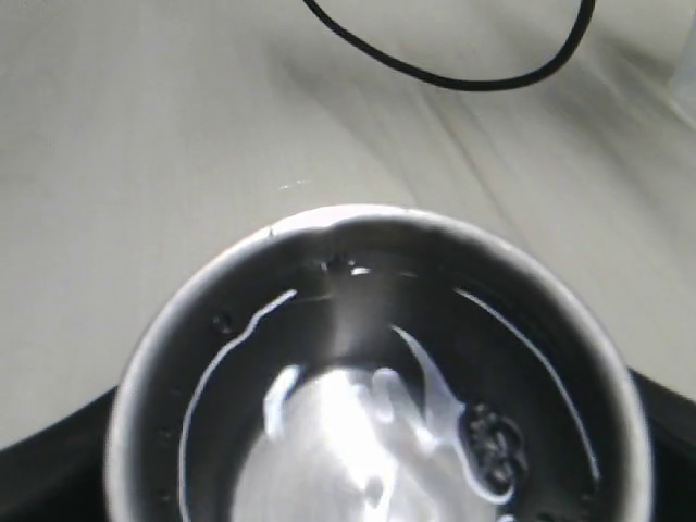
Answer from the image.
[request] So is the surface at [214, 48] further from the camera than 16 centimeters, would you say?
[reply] Yep.
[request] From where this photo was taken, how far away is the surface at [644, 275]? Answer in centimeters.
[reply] Close to 19.7 centimeters.
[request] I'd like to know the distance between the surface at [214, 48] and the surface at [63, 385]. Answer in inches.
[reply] Roughly 8.2 inches.
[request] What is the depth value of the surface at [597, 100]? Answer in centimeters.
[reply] The depth is 27.6 centimeters.
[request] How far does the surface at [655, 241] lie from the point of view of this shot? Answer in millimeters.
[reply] 208 millimeters.
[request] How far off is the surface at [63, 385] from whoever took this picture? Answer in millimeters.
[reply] Its depth is about 163 millimeters.
